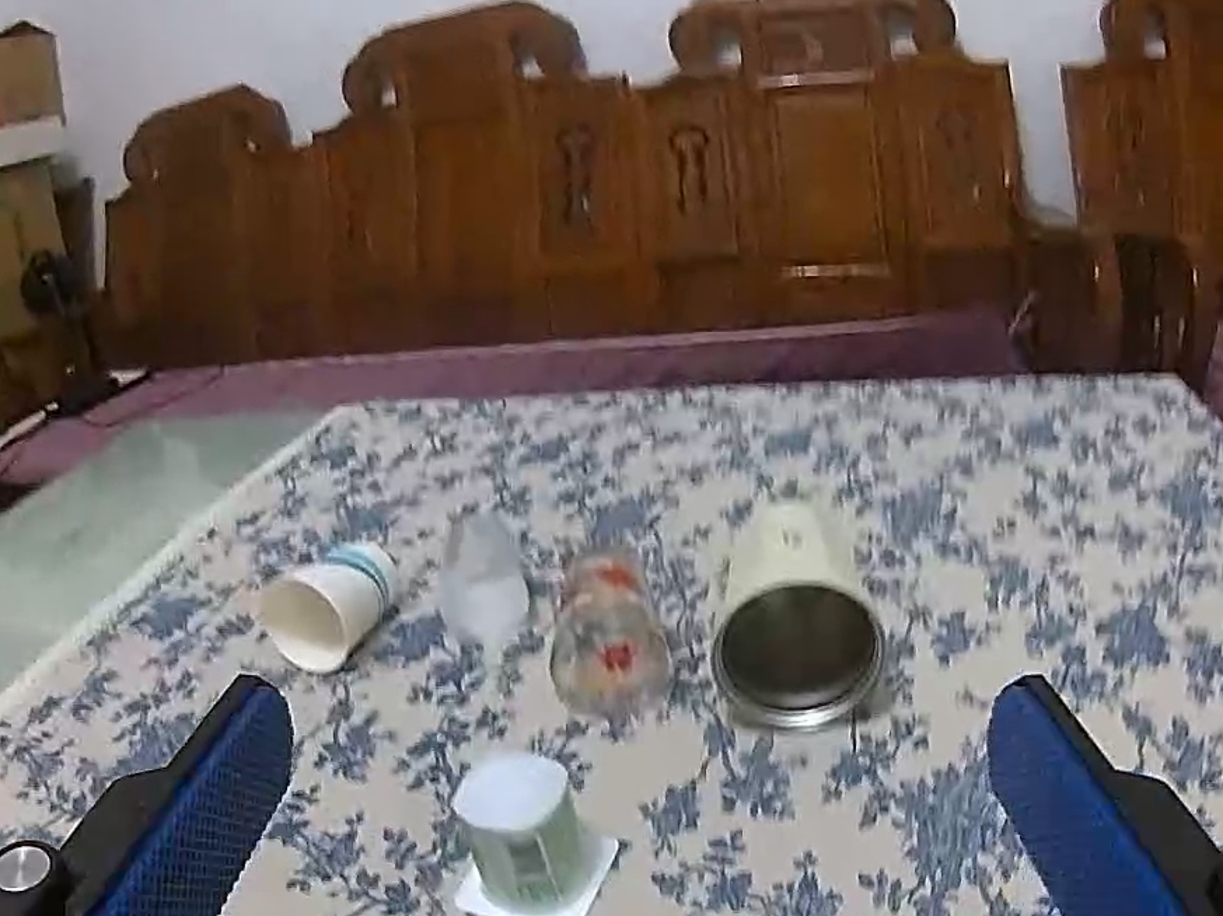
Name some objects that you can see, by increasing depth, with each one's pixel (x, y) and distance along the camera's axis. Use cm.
- white paper cup: [530, 850], 32.6 cm
- white paper cup: [797, 643], 46.3 cm
- clear glass jar: [611, 656], 51.2 cm
- white paper cup: [317, 614], 52.3 cm
- clear plastic cup: [482, 586], 55.4 cm

